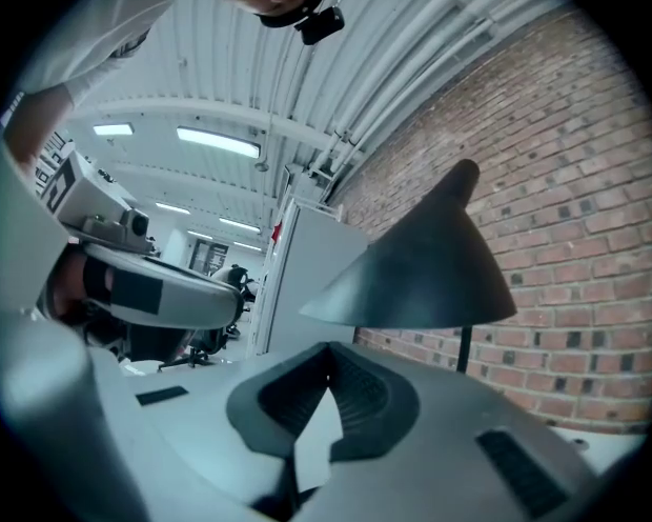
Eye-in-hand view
Q: Tell me how far into the scene the spot at pixel (x=269, y=200) sits, measured from the camera.
A. 3.37 m
B. 2.38 m
C. 6.73 m
D. 4.76 m
A: A
Q: As seen in the photo, which lies farther from the camera: the spot at pixel (x=250, y=184) or the spot at pixel (x=302, y=182)?
A. the spot at pixel (x=250, y=184)
B. the spot at pixel (x=302, y=182)
A: A
Q: Tell me the distance from the camera to the spot at pixel (x=398, y=172).
A. 3.63 m
B. 1.00 m
C. 1.90 m
D. 6.94 m
A: B
Q: In this picture, how far from the camera is the spot at pixel (x=257, y=138)?
A. 0.86 m
B. 1.83 m
A: B
Q: Measured from the camera, is the spot at pixel (x=284, y=189) farther than the spot at pixel (x=377, y=143)?
A. Yes
B. No
A: A
Q: Based on this photo, what's the distance between the spot at pixel (x=377, y=143) and the spot at pixel (x=284, y=189)?
A. 1.64 m
B. 0.81 m
C. 0.40 m
D. 3.33 m
A: A
